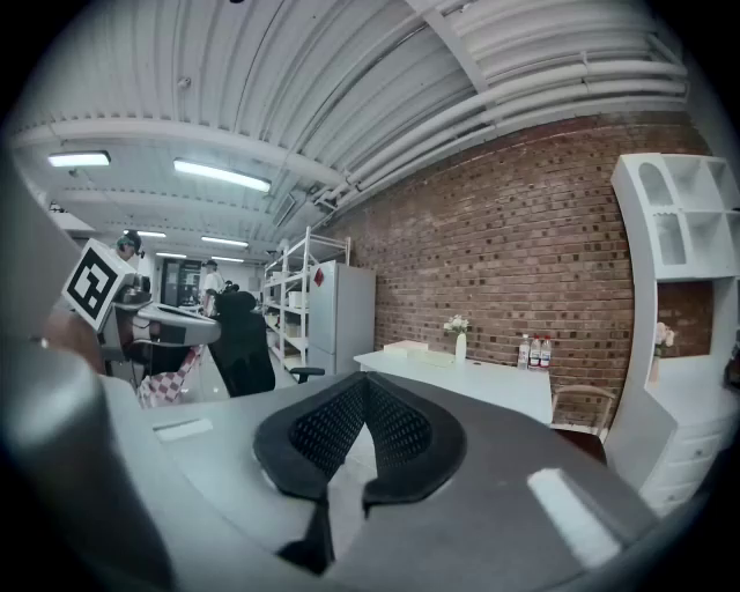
Q1. What's the distance to the chair at pixel (x=239, y=346) from the camera position, in cm? Answer in JSON.
A1. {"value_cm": 83}

Q2. What's the distance to the point at (x=254, y=281) from the camera position, in cm? Answer in JSON.
A2. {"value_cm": 478}

Q3. What's the distance to the desk at pixel (x=463, y=376) from the camera position, in cm? Answer in JSON.
A3. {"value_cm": 91}

Q4. What's the distance to the point at (x=417, y=167) from the camera position, in cm? Answer in JSON.
A4. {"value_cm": 163}

